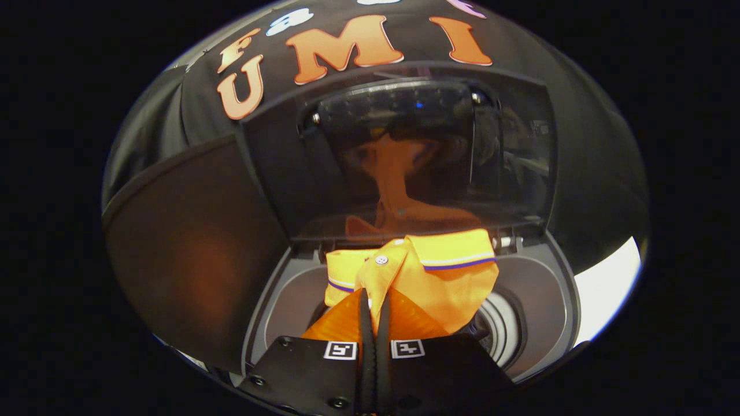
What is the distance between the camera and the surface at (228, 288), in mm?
about 176 mm
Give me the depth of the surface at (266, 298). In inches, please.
about 9.0 in
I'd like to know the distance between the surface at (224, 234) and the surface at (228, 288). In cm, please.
about 9.1 cm
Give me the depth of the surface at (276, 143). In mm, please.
about 192 mm
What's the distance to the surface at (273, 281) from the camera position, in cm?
about 24.9 cm
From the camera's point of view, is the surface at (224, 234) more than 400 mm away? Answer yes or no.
no
